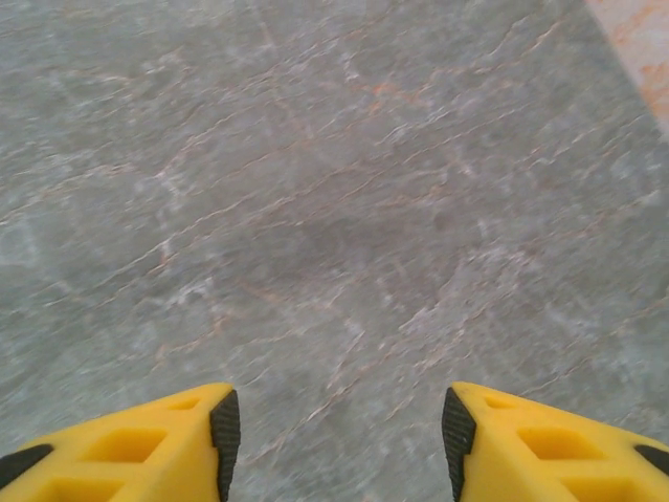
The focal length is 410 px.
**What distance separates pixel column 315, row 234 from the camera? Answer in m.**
Its depth is about 0.242 m.

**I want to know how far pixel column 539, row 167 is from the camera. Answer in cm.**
Maybe 27.8 cm.

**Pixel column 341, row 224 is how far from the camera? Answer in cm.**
I'd say 24.7 cm.

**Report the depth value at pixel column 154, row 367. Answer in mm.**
I'd say 209 mm.

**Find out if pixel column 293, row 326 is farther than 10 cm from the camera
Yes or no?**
Yes.

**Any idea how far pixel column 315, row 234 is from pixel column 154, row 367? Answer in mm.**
Estimated: 111 mm.

